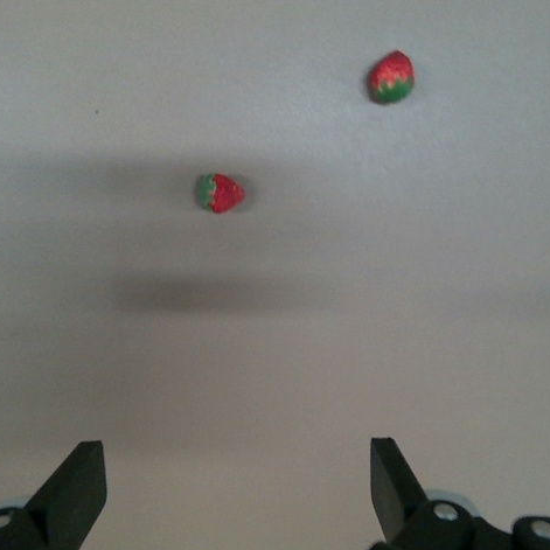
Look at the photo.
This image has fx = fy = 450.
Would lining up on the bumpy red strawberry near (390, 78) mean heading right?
yes

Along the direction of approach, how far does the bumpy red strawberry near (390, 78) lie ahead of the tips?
approx. 185 millimetres

